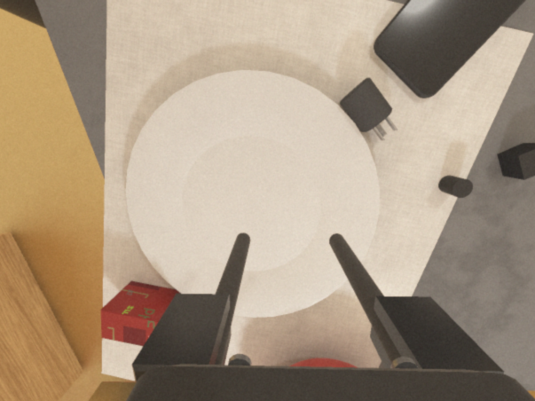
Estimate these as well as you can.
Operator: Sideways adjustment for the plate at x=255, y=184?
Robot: 0.030 metres left
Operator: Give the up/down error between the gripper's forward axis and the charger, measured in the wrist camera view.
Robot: 0.085 metres up
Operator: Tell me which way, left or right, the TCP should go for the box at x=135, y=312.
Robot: Left
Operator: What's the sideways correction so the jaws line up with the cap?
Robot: 0.155 metres right
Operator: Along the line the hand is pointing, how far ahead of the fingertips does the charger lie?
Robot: 0.078 metres
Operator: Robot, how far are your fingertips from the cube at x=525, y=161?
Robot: 0.227 metres
